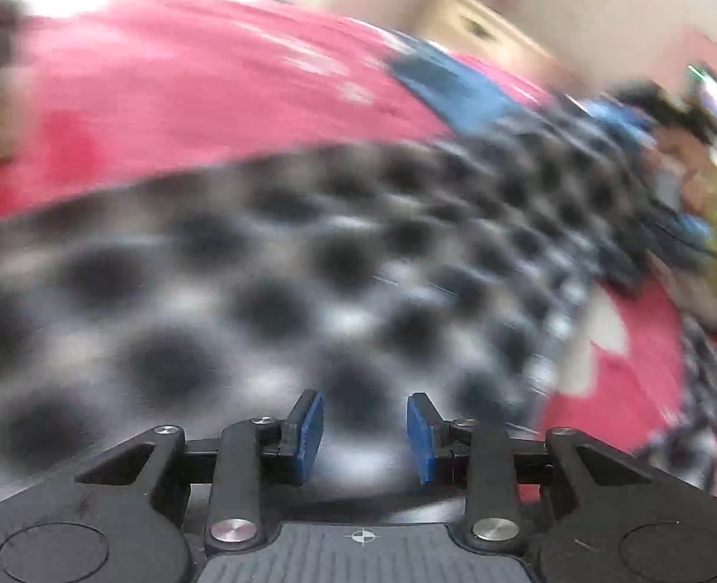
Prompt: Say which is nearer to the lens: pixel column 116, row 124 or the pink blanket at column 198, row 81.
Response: pixel column 116, row 124

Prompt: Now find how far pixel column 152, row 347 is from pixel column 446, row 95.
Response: 490 millimetres

